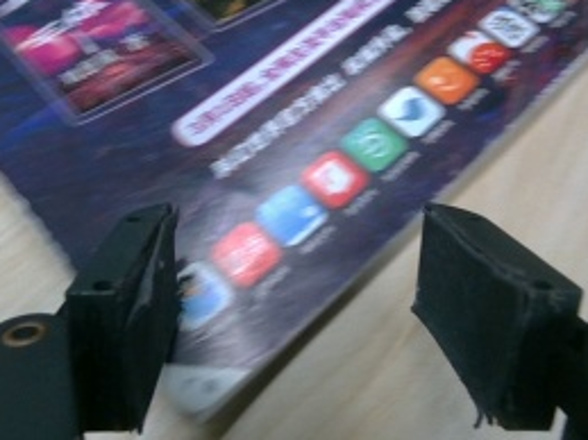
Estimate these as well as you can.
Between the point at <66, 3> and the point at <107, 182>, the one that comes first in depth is the point at <107, 182>.
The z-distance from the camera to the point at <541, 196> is 14 centimeters.
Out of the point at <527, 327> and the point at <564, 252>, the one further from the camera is the point at <564, 252>.
